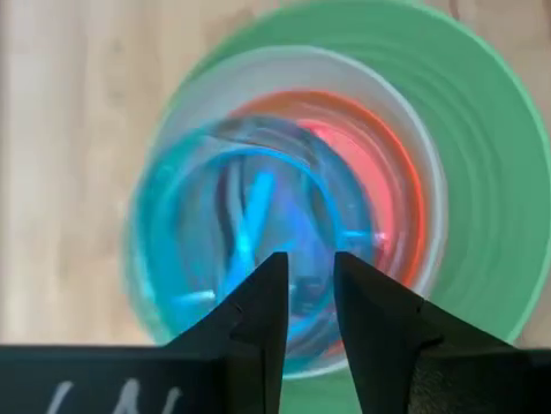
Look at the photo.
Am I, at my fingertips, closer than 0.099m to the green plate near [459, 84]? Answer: No.
